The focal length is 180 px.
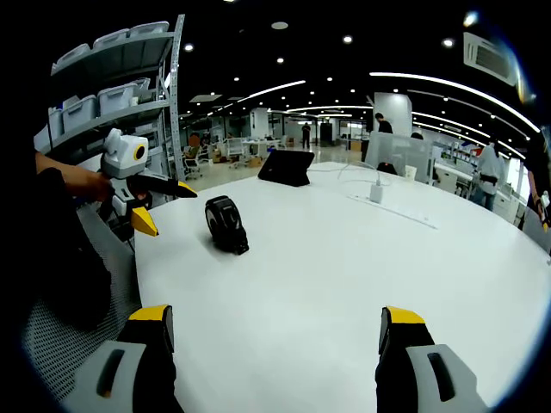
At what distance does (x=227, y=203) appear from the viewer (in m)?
0.308

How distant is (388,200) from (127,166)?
0.671m

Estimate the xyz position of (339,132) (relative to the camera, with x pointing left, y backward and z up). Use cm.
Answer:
(-192.9, -501.9, 269.6)

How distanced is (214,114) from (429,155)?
598.9cm

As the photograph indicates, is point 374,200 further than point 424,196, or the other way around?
point 424,196

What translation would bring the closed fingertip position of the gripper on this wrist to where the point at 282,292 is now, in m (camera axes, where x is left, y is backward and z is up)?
(-0.002, -0.102, -0.036)

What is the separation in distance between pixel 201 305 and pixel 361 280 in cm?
22.4

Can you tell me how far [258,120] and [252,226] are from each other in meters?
5.735

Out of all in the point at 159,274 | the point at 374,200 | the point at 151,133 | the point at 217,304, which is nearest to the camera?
the point at 217,304

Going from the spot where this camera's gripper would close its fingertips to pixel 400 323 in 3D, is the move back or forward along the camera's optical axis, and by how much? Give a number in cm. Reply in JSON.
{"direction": "back", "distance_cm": 5.1}

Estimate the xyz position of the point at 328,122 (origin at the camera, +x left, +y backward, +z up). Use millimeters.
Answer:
(-1564, -4928, 2989)

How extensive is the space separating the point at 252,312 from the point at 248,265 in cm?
9.1

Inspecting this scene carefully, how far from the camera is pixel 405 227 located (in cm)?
35.8

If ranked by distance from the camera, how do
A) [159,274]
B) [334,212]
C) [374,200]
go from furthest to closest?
[374,200] → [334,212] → [159,274]

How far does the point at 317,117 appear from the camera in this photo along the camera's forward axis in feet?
16.149

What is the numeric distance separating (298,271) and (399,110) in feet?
17.489

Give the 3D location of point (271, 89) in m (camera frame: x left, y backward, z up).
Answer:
(0.182, -4.333, 3.756)

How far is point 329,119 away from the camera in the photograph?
4919 mm

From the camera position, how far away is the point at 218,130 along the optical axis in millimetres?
5180

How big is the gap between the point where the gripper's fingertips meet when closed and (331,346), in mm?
93

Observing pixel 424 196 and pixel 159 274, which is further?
pixel 424 196

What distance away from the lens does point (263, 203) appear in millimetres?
508

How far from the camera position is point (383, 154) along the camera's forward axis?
1.021 meters

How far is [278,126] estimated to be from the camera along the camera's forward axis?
5.229 m

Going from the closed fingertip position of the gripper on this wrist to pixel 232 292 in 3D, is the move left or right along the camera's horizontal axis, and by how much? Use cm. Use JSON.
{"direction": "left", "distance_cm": 6.5}

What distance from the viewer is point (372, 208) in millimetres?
455

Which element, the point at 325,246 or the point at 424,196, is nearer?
the point at 325,246
